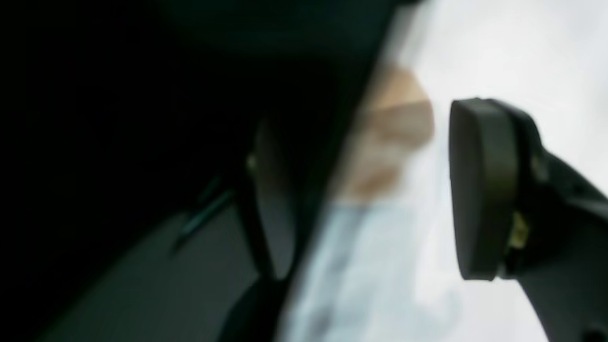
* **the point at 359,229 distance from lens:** 13.3 cm
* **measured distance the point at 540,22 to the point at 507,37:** 1.4 cm
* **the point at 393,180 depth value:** 13.1 cm
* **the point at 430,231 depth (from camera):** 13.2 cm
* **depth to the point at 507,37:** 13.3 cm
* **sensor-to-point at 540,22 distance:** 13.2 cm
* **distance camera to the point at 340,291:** 13.5 cm
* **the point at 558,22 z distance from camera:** 13.2 cm
